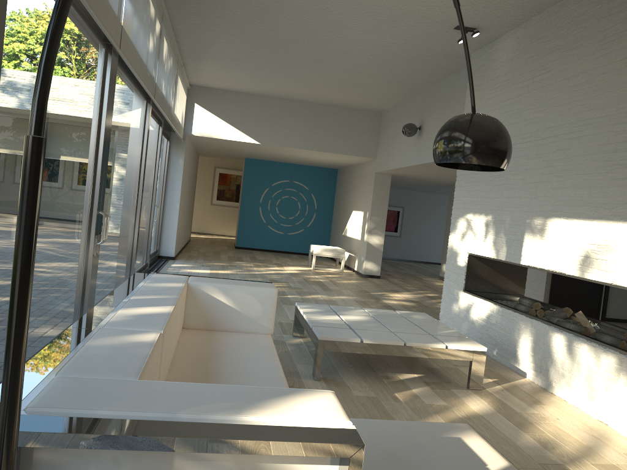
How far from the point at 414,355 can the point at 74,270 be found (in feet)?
7.63

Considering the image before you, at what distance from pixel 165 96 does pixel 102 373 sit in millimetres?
5468

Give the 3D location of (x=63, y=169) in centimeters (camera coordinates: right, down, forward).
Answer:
(-137, -32, 299)

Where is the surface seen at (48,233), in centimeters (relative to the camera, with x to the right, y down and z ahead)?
(-138, 3, 284)

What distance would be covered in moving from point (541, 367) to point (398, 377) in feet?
3.70

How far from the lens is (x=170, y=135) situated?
9325 millimetres

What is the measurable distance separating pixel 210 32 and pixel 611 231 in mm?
4745

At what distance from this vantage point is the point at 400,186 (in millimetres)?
13463

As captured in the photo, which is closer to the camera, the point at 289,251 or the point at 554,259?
the point at 554,259

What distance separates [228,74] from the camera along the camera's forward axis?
8306 mm

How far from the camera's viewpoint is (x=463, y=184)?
5.83 m

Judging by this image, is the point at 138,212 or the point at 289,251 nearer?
the point at 138,212

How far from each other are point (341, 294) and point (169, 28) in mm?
4063

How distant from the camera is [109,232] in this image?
4.40 meters

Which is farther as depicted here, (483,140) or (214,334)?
(214,334)

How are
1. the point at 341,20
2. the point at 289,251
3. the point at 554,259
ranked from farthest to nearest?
the point at 289,251 > the point at 341,20 > the point at 554,259

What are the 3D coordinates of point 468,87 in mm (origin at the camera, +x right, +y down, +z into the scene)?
(1711, -1559, 6008)

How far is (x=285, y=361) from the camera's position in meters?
4.05

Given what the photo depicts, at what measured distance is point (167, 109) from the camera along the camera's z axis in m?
6.80

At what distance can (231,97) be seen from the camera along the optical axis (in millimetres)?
9508

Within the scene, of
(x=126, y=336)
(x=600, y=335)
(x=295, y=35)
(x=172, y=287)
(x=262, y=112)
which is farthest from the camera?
(x=262, y=112)

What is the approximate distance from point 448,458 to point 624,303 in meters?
7.35

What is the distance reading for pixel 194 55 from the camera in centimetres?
741
